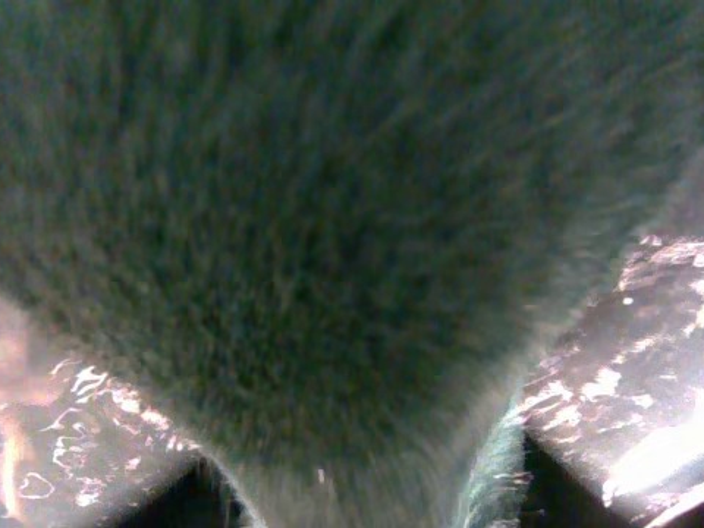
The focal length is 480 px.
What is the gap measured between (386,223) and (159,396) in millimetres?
50

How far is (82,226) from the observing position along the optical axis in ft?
0.216

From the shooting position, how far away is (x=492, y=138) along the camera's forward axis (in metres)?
0.059

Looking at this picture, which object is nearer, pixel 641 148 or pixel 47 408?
pixel 641 148

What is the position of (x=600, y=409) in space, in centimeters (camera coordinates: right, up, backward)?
(5.2, -3.0, -9.6)

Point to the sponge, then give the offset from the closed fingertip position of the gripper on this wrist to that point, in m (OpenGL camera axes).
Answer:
[348, 220], offset (-0.005, 0.040, 0.031)

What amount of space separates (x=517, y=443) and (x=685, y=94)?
56mm

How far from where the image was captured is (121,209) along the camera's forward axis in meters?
0.065

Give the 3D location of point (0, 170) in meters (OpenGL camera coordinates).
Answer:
(-0.043, 0.011, -0.060)

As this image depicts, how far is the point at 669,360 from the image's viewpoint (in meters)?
0.089

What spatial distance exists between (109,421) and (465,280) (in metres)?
0.068

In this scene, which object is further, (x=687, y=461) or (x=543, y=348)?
(x=687, y=461)

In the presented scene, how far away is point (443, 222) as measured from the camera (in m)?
0.064

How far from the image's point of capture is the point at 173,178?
62 millimetres

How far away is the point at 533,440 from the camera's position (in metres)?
0.074

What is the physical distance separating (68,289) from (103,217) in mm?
14

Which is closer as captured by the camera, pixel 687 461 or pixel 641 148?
pixel 641 148

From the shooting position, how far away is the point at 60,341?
0.077 metres
